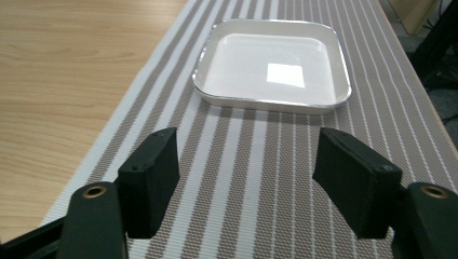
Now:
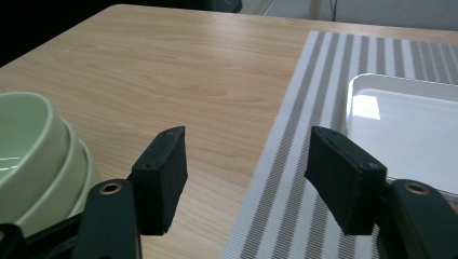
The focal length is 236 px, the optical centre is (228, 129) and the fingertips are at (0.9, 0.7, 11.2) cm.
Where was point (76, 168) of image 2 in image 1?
out of view
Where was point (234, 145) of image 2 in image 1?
[97, 96]
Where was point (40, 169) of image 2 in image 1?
out of view
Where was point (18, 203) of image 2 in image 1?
out of view
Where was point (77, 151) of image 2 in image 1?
out of view
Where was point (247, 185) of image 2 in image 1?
[102, 128]
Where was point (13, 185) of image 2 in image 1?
out of view
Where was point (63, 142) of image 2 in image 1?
out of view
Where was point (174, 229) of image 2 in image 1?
[15, 178]
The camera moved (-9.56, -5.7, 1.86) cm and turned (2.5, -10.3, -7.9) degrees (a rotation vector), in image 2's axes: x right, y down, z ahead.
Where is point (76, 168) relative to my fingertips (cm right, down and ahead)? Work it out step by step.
In image 1: out of view, so can't triangulate
Estimated depth ≈ 15.8 cm
Right of the camera ≈ -10.3 cm
Down from the camera ≈ 2.7 cm
Offset = (right, down, depth) − fingertips = (-10.3, 2.7, 15.8) − (0.9, 0.7, 11.2) = (-11.2, 2.0, 4.6) cm
Between the fingers? no
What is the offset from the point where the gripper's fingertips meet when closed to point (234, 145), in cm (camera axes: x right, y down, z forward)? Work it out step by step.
In image 1: (97, 96)
Lens distortion: small
Without the rotation = (97, 96) rotated by (-2.5, 10.3, 7.9) degrees = (153, 95)
Shift in x = 153 − 234 = -81 px
Pixels from centre = 153 − 228 = -75 px
Depth = (focal length × move right − pixels from centre × move ahead) ÷ shift = (236 × (-9.56) − (-75) × 1.86) ÷ (-81) = (-2256.16 − (-139.5)) ÷ (-81) = -2116.66 ÷ (-81) = 26.1 cm
Right of the camera = (x − centre x) × depth ÷ focal length = (234 − 228) × 26.1 ÷ 236 = 0.7 cm
Down from the camera = (y − centre y) × depth ÷ focal length = (145 − 129) × 26.1 ÷ 236 = 1.8 cm
Offset = (right, down, depth) − fingertips = (0.7, 1.8, 26.1) − (0.9, 0.7, 11.2) = (-0.2, 1.1, 14.9) cm
Between the fingers? no
